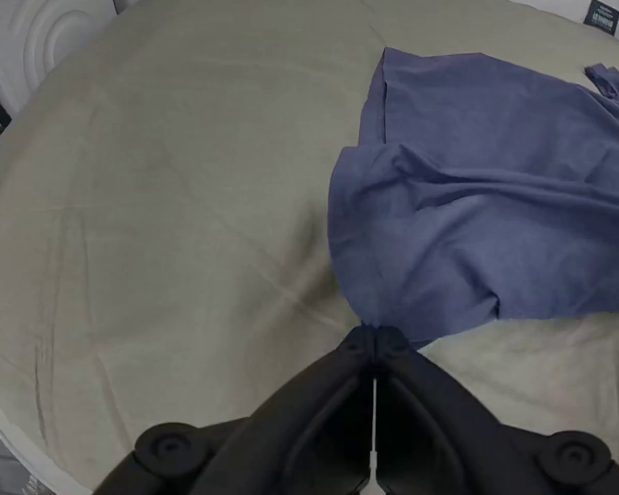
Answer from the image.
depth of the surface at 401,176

~8.0 inches

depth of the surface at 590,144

~8.1 inches

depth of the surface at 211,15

~18.2 inches

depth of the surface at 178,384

~6.8 inches

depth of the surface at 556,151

~8.2 inches

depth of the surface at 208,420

~6.3 inches

